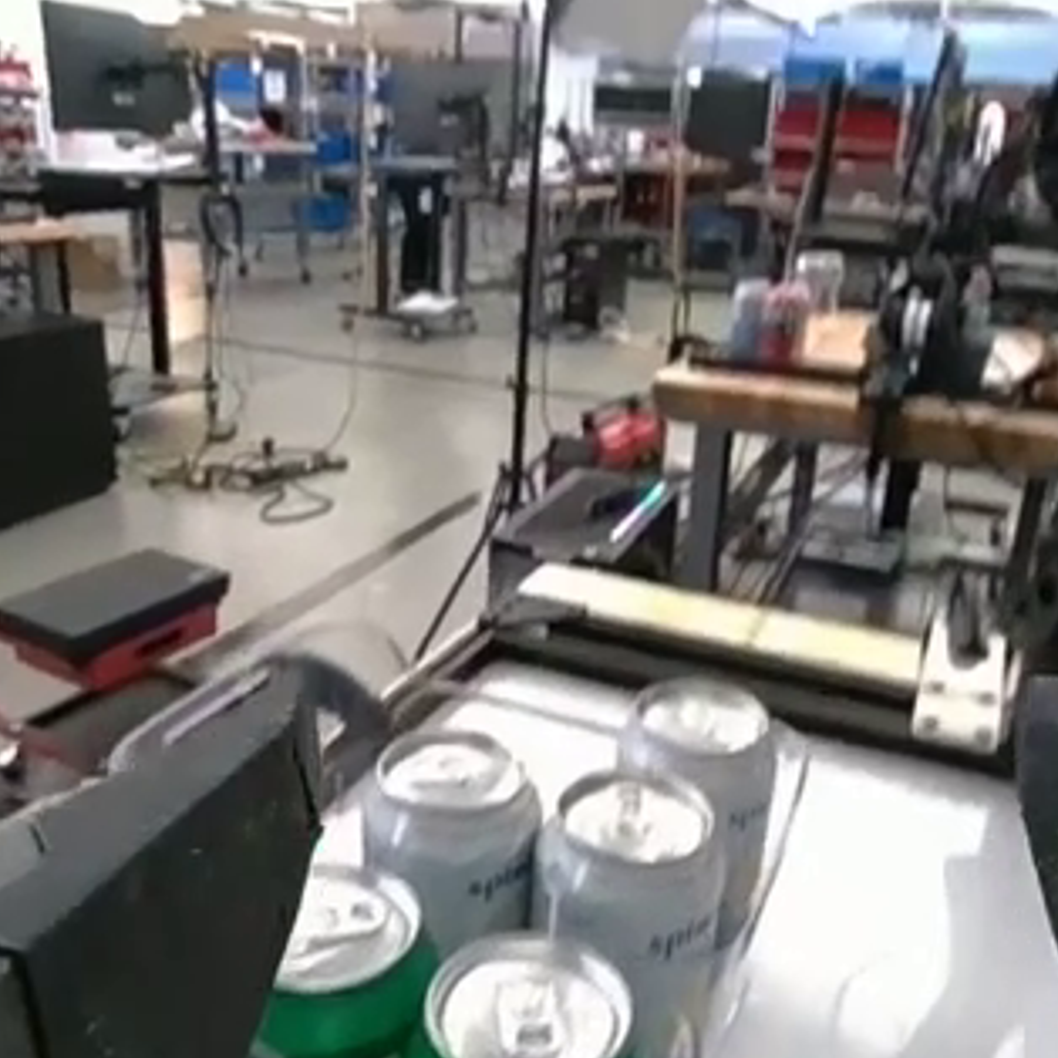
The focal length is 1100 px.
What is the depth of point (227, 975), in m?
0.085
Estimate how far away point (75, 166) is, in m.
4.114
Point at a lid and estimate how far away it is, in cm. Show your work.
Position in the image: (523, 1002)
Edge pixels: (426, 1014), (628, 1014)
Size in the image = 628 - 426 = 202 px
Physical size ~ 5.3 cm
Depth = focal length * physical size / size in the image = 1100 * 5.3 / 202 = 28.9 cm
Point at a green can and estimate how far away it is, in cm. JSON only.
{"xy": [358, 961], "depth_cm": 29.6}
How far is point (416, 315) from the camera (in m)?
5.421
